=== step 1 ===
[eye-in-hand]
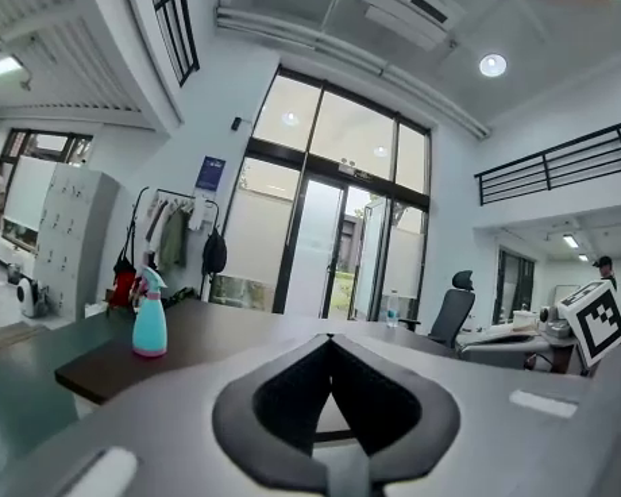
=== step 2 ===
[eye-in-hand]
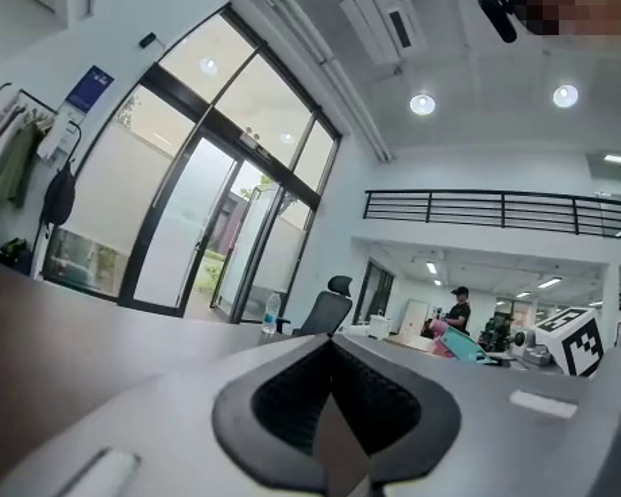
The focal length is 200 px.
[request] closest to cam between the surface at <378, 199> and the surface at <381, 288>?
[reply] The surface at <378, 199>
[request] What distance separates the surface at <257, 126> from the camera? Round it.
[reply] 2.8 m
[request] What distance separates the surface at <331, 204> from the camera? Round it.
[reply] 4.0 m
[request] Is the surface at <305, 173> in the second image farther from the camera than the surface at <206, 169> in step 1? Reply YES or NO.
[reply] YES
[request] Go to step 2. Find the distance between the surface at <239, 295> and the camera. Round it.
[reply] 3.0 m
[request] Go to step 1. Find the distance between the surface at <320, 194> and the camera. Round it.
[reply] 3.1 m
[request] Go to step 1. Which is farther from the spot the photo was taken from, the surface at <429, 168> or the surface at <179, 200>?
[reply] The surface at <429, 168>
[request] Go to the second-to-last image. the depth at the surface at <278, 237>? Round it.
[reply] 3.0 m
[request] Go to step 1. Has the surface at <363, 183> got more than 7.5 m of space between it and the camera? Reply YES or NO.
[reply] NO
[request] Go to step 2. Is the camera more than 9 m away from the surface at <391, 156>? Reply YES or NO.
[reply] NO
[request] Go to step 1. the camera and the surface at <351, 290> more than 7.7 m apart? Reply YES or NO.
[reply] NO
